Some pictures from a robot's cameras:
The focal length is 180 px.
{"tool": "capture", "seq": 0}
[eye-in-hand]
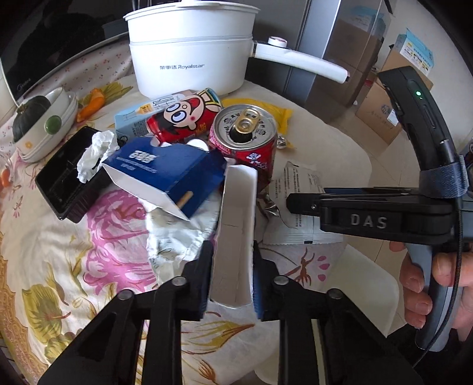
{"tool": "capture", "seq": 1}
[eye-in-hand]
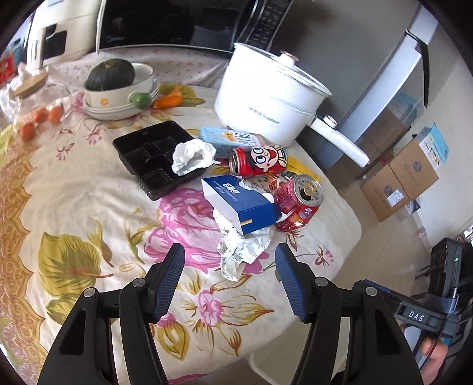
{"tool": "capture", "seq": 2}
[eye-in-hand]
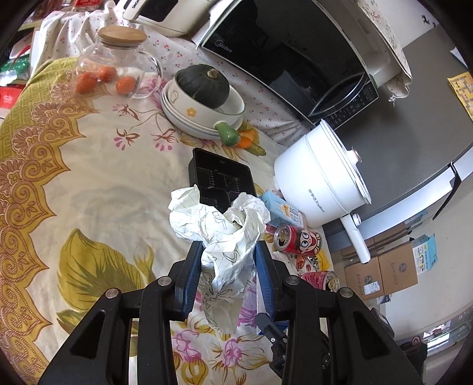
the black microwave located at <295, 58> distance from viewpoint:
296 mm
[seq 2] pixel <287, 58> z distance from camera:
295 mm
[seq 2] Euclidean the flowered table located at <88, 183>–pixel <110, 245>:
78 mm
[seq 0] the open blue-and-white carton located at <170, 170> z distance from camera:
110 mm
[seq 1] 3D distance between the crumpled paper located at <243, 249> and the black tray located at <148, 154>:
181 mm
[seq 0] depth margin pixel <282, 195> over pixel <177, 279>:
112 mm
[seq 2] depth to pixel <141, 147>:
233 mm
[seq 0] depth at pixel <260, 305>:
67 mm
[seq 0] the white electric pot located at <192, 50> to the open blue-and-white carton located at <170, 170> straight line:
197 mm
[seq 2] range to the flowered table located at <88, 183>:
164 mm
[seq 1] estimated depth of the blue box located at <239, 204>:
188 mm
